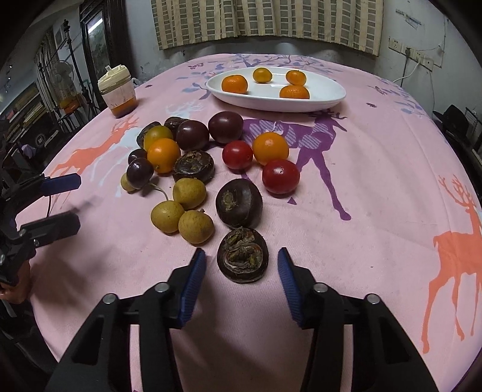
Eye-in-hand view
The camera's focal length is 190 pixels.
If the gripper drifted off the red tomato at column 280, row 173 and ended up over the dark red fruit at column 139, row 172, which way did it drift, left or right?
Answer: Left
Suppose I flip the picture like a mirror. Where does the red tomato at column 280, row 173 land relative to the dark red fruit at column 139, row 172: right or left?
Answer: Left
